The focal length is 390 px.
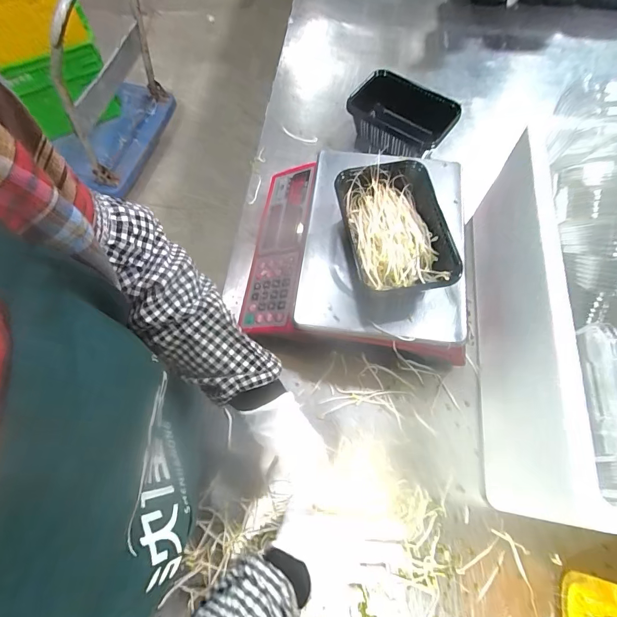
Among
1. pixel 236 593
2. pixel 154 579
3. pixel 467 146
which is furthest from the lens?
pixel 467 146

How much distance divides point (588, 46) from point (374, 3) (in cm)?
48.7

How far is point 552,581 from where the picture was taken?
479mm

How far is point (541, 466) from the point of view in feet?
1.587

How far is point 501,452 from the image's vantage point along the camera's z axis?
52.1cm

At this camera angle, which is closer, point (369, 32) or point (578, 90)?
point (578, 90)

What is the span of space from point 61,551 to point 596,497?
1.720ft

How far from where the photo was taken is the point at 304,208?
0.616 metres

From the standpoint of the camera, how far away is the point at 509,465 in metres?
0.509

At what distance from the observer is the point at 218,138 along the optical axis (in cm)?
187.2

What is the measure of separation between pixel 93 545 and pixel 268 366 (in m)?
0.205

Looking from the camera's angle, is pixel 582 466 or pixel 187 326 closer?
pixel 187 326

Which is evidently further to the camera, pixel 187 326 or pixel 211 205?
pixel 211 205

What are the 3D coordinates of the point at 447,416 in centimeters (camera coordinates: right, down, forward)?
(20.2, 15.6, 55.9)

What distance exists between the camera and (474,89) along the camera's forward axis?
827 millimetres

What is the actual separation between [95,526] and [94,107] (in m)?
1.794

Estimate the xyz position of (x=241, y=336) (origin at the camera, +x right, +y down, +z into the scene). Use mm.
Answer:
(-65, 27, 373)

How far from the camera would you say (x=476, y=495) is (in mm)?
511

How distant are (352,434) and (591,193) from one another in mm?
402

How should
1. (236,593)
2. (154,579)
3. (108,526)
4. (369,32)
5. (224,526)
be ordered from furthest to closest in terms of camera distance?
(369,32)
(224,526)
(236,593)
(154,579)
(108,526)

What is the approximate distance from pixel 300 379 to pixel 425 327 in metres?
0.200

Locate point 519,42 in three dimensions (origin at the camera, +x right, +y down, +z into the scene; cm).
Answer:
(46.5, -58.5, 85.0)

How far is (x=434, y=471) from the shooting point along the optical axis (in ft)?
1.723
